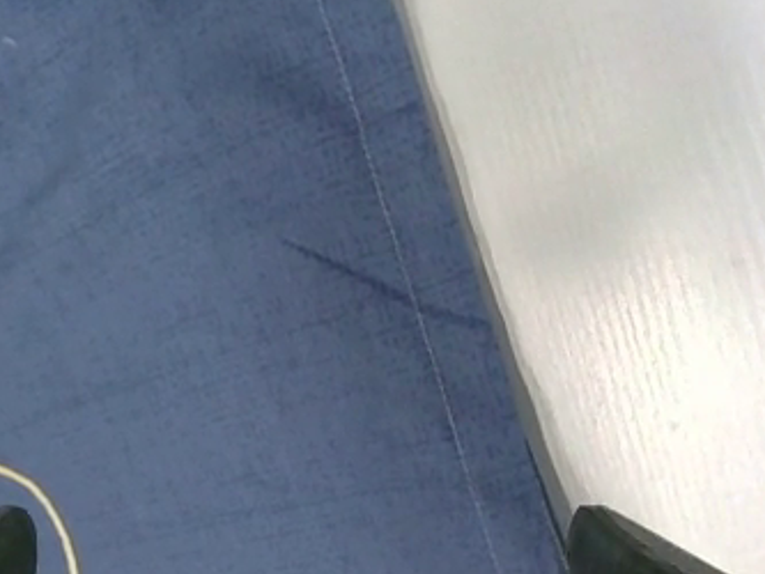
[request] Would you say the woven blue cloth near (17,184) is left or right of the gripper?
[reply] Left
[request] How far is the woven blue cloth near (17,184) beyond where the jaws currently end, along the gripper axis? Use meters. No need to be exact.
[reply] About 0.20 m
